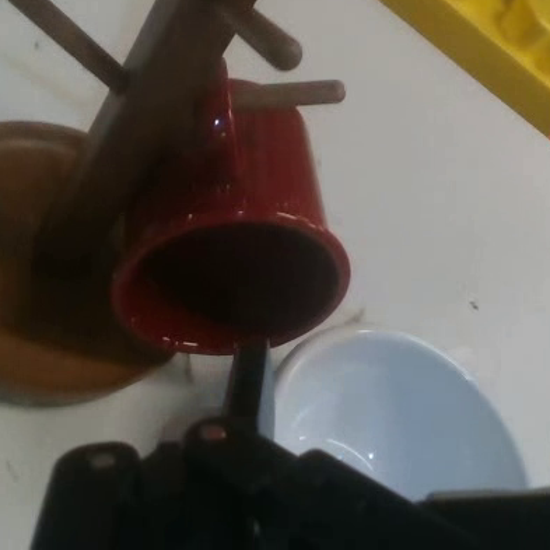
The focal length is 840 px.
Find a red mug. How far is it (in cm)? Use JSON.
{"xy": [233, 262], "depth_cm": 40.2}
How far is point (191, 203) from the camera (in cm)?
32.4
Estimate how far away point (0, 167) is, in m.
0.415
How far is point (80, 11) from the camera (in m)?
0.521
